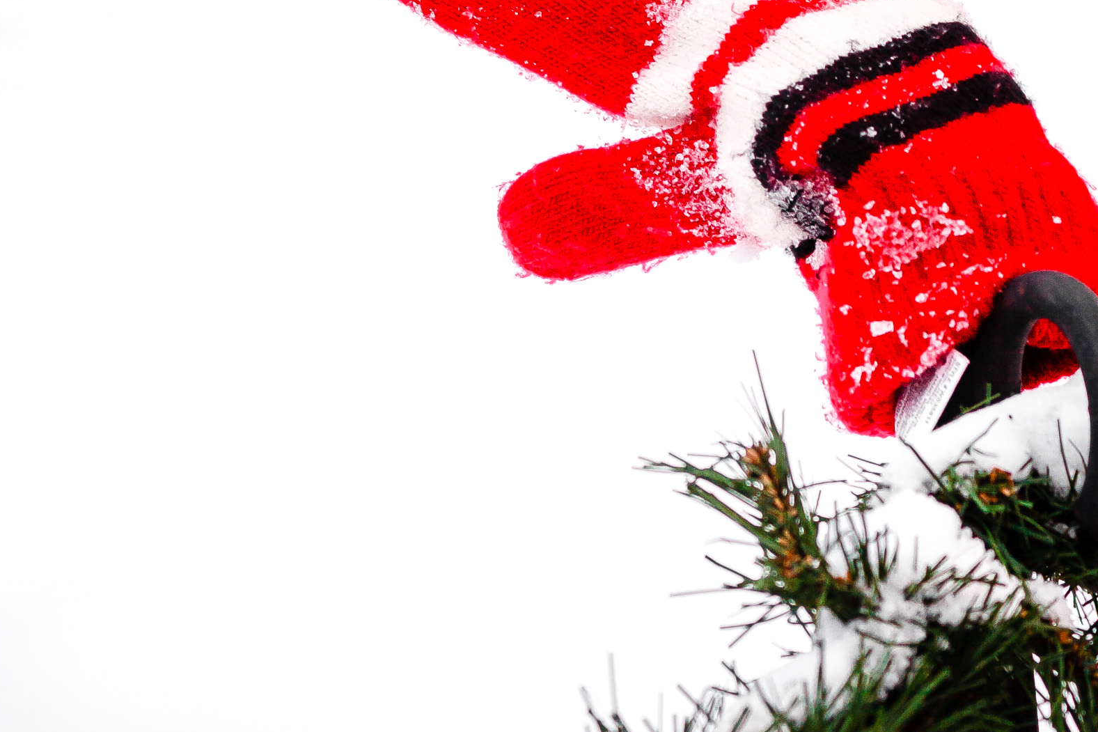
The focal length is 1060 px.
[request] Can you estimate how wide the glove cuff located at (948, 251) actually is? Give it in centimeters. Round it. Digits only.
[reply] 7
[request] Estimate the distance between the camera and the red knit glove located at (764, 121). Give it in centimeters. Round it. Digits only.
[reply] 26
